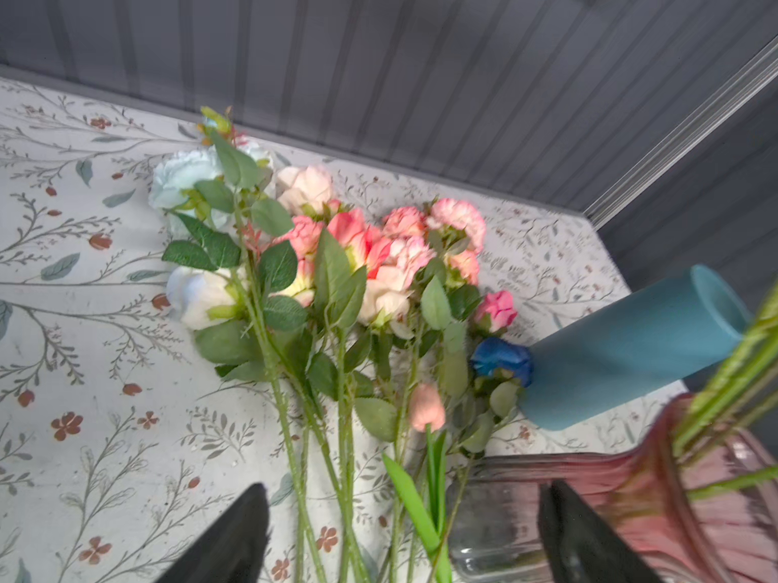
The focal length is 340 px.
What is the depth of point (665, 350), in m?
0.286
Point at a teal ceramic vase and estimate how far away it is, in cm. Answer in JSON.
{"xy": [630, 342], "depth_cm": 29.9}
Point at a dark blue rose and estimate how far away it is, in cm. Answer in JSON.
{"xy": [501, 362], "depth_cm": 35.8}
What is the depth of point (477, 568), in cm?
26.4
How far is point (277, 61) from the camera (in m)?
0.418
